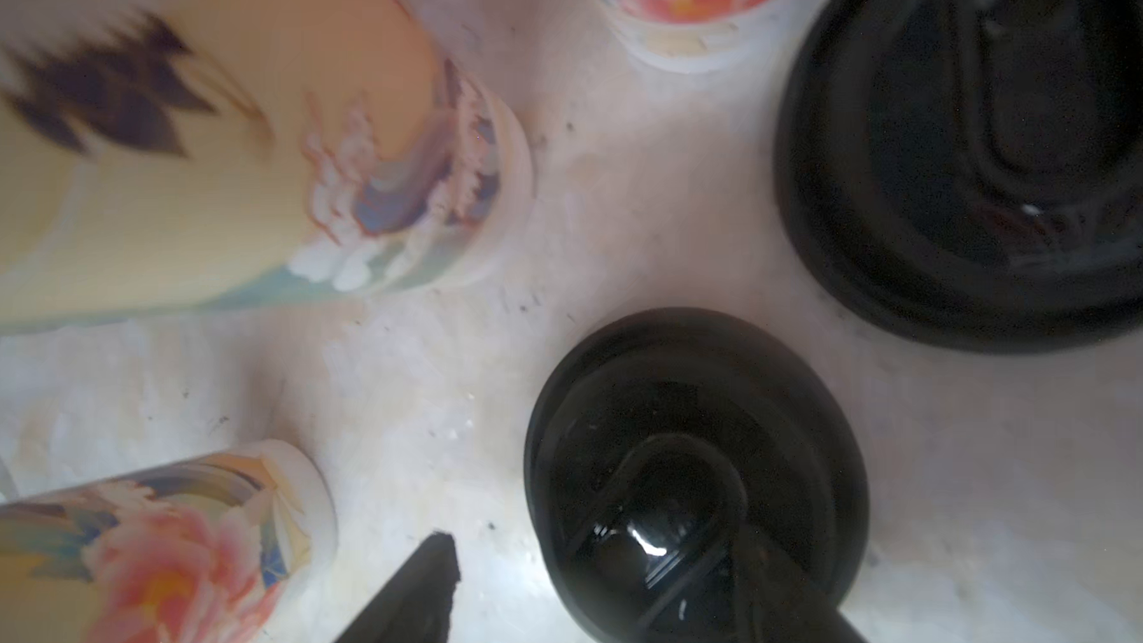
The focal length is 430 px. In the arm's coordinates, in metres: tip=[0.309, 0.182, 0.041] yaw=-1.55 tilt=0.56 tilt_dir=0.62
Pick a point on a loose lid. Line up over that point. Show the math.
Loose lid: pixel (635, 452)
Where the gripper would land: (606, 546)
Offset right in the picture ~ 0.007 m
Offset up in the picture ~ 0.023 m
Picture right, in the arm's axes = (cos(yaw), sin(yaw)) = (cos(-1.55), sin(-1.55)) = (0.021, -1.000)
Picture up, in the arm's axes = (-sin(yaw), cos(yaw)) = (1.000, 0.021)
Move = offset right * picture right + offset up * picture up = 0.007 * (0.021, -1.000) + 0.023 * (1.000, 0.021) = (0.023, -0.007) m
Goal = tip + move = (0.309, 0.182) + (0.023, -0.007) = (0.332, 0.175) m
Length of the move = sqrt(0.023**2 + (-0.007)**2) = 0.024 m
Already lined up (within 0.02 m)? 0.024 >= 0.02, so no
